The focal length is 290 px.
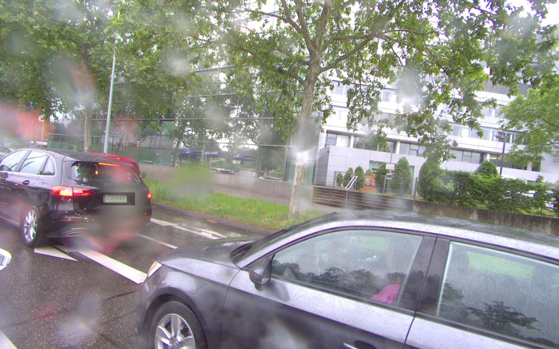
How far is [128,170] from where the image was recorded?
507 centimetres

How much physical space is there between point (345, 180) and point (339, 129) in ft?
44.3

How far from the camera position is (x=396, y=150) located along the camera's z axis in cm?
4499

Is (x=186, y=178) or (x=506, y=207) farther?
(x=186, y=178)

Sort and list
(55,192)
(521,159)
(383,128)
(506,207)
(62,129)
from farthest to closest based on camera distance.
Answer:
(62,129), (521,159), (506,207), (383,128), (55,192)

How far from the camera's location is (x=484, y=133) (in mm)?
8282

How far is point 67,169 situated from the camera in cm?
450

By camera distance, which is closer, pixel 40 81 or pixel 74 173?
pixel 74 173

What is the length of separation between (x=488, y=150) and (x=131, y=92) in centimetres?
5051

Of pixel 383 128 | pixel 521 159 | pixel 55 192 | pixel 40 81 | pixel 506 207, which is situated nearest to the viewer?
pixel 55 192

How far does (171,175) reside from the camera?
2709cm

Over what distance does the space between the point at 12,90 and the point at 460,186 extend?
3613 centimetres

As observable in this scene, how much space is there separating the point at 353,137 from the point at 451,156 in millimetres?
36668

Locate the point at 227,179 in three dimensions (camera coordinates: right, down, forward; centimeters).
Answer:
(-438, -19, 2350)

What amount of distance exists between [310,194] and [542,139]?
67.0ft

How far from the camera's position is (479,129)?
815 centimetres

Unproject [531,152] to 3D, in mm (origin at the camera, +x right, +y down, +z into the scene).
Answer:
(21896, -2505, 25069)

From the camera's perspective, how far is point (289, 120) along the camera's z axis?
40.5ft

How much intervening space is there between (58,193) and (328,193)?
17.1m

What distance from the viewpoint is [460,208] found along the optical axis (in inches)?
592

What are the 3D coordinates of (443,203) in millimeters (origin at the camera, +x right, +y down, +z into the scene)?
(8855, 1121, 15621)

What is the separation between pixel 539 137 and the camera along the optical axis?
24.8 metres

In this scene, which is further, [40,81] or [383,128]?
[40,81]
